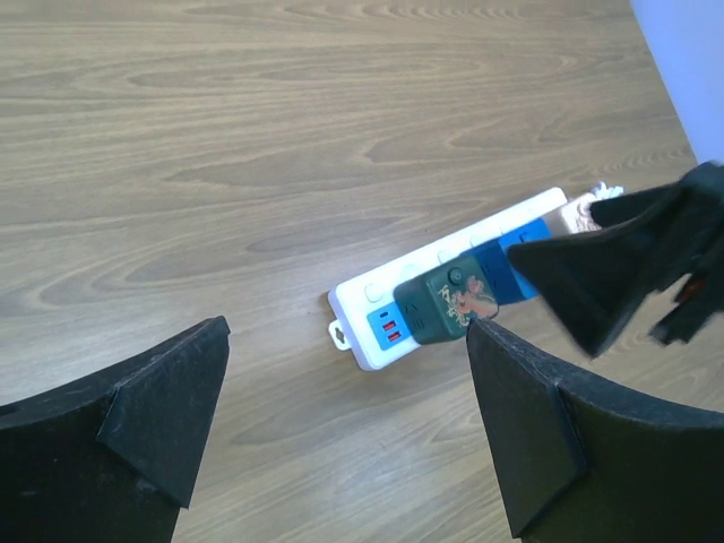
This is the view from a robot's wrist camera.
[request] narrower than 20 cm, the dark green cube plug?
[reply] Yes.
